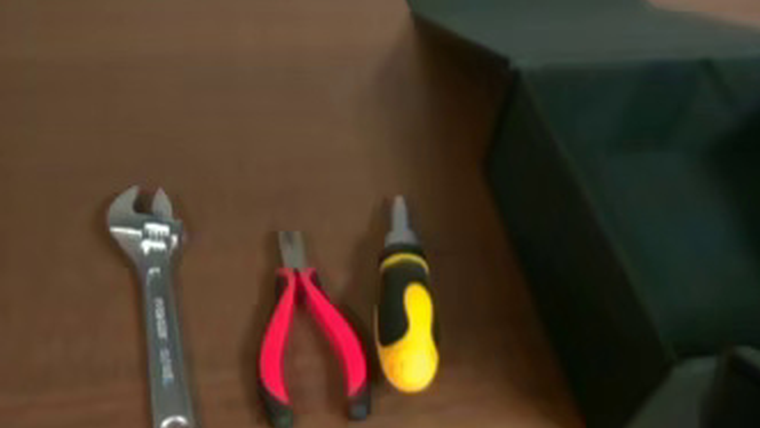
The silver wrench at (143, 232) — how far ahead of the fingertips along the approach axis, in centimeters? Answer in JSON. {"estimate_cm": 25.3}
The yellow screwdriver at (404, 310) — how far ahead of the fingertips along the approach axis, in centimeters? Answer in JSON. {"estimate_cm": 20.3}
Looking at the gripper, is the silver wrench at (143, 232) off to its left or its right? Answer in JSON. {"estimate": "left"}
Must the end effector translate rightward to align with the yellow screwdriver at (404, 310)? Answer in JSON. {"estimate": true}
